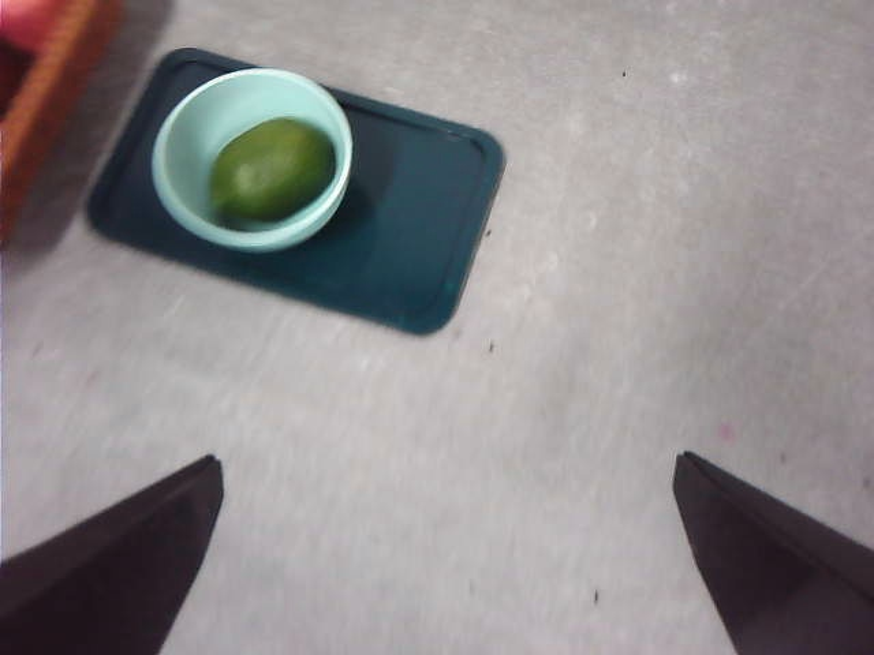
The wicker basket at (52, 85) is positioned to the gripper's left.
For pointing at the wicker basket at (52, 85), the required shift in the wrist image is up.
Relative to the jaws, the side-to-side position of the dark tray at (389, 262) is 1.6 inches left.
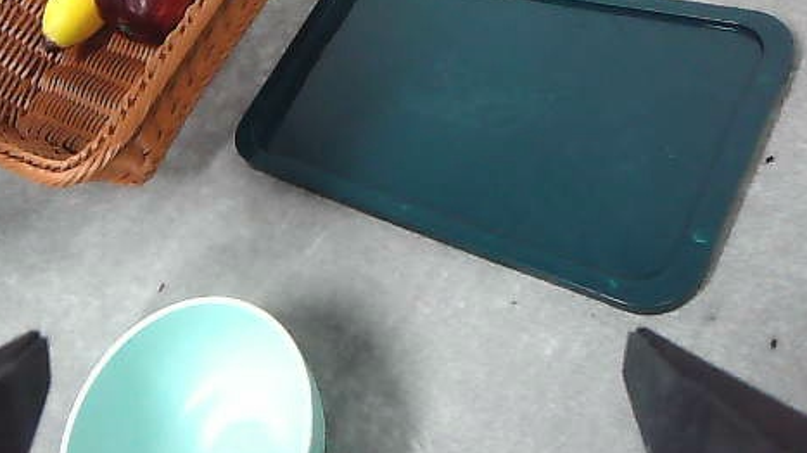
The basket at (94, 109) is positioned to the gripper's left.
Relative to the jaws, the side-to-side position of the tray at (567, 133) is 4.5 inches right.
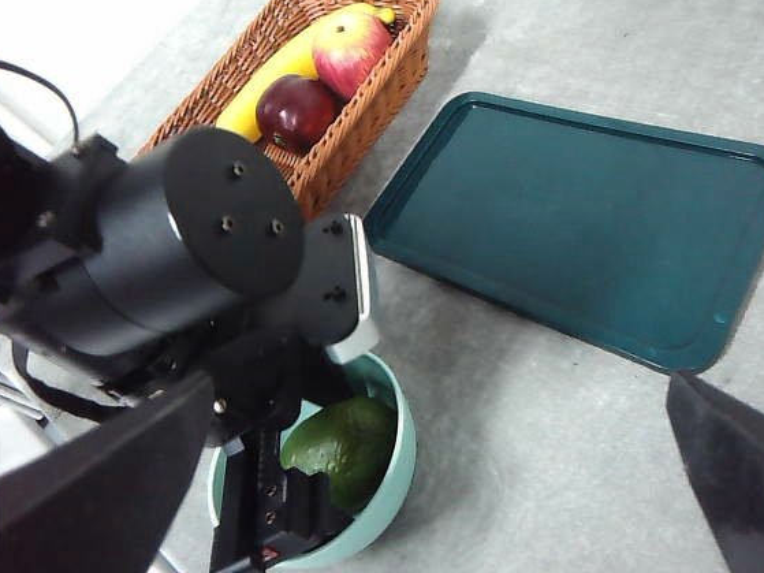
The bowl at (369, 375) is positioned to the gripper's left.
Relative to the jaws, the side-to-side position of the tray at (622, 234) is 4.6 inches right.
